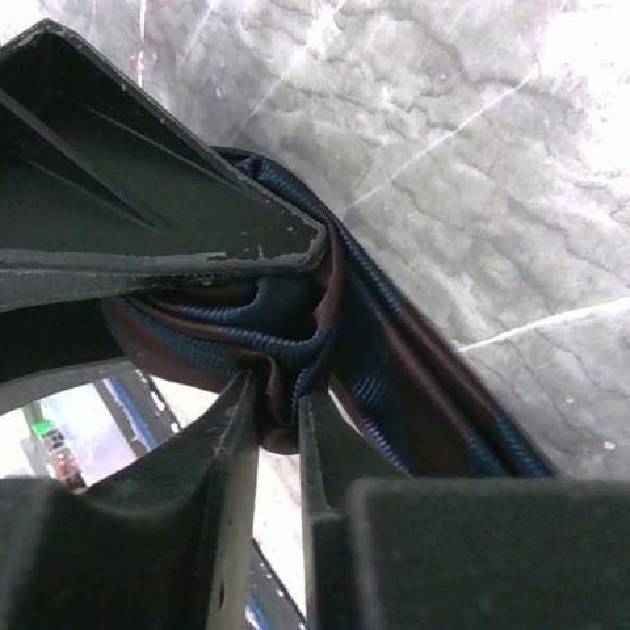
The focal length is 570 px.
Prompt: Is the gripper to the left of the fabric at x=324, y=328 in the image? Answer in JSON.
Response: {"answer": true}

